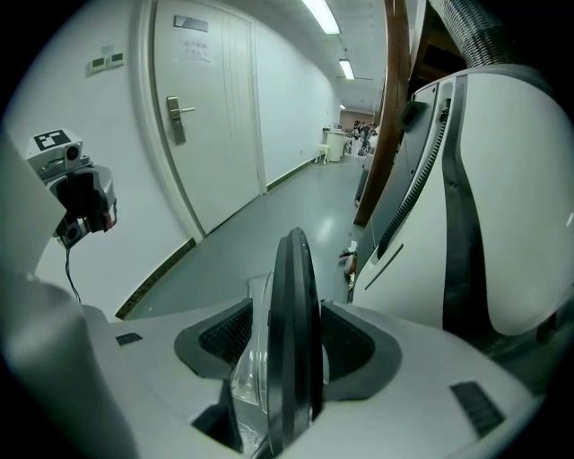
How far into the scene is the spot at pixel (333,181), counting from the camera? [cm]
It's about 213.1 centimetres away.
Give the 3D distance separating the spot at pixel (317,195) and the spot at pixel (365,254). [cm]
Looks like 130.4 centimetres.
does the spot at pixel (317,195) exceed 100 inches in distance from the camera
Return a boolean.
False
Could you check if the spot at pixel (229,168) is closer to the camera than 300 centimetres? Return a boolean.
True
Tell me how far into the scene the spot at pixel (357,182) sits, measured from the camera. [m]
About 2.150 metres from the camera.
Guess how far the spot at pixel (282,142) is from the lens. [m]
Around 1.726 metres.
